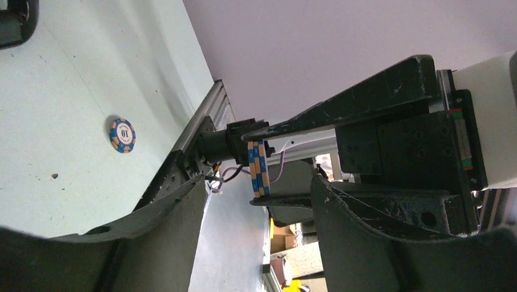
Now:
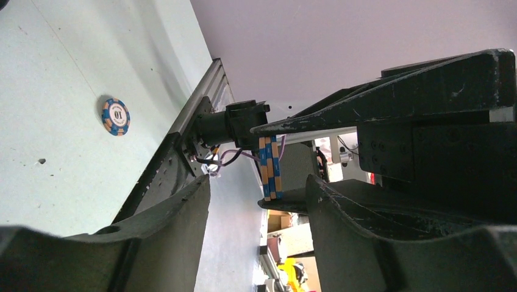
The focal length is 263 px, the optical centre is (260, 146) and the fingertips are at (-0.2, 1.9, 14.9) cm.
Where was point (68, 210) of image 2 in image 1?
[76, 222]
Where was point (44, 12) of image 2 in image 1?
[61, 42]
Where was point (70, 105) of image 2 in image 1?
[81, 125]
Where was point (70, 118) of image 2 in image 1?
[81, 137]
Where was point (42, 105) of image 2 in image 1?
[57, 125]
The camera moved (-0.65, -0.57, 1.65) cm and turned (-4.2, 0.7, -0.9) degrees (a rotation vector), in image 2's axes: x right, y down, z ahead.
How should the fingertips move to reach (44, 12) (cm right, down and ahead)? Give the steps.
Same point in image 1: (61, 42)
Lens distortion: small
Corrected for the turn = (61, 42) rotated by (4.2, -0.7, 0.9) degrees = (51, 15)
Disparity in x = 51 - 44 = 7 px, too small to triangulate
Depth ≈ 24.2 cm
Right of the camera ≈ -20.1 cm
Down from the camera ≈ -12.5 cm
From the fingertips = (right, down, depth) - fingertips = (-20.1, -12.5, 24.2) - (-0.2, 1.9, 14.9) = (-19.9, -14.4, 9.3) cm
Is that point where the fingertips would close? no
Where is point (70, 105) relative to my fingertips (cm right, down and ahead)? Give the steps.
Same point in image 1: (81, 125)
Lens distortion: small
Corrected for the turn = (81, 125) rotated by (4.2, -0.7, 0.9) degrees = (75, 102)
Disparity in x = 75 - 70 = 5 px, too small to triangulate
Depth ≈ 25.1 cm
Right of the camera ≈ -18.4 cm
Down from the camera ≈ -4.0 cm
From the fingertips = (right, down, depth) - fingertips = (-18.4, -4.0, 25.1) - (-0.2, 1.9, 14.9) = (-18.2, -5.9, 10.2) cm
Is that point where the fingertips would close? no
